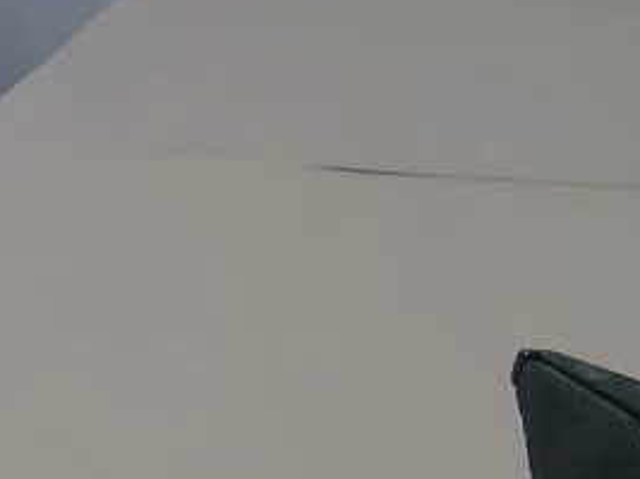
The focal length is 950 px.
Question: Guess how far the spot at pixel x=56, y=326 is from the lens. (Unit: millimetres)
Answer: 313

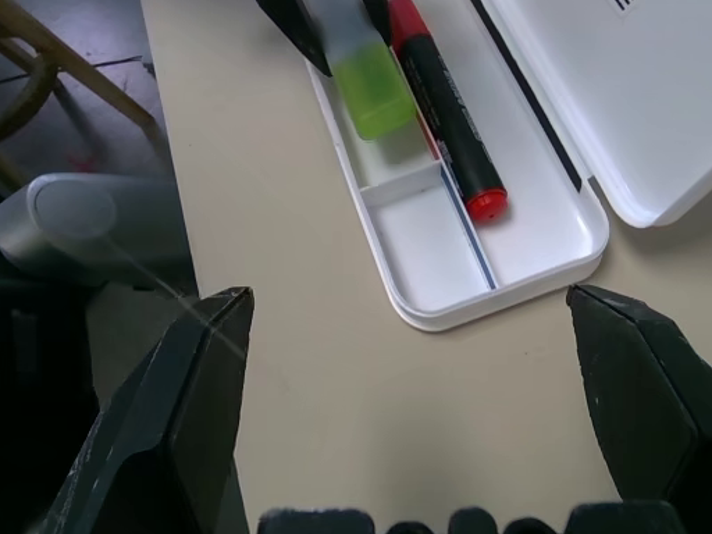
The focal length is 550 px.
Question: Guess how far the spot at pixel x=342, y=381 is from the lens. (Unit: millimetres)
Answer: 208

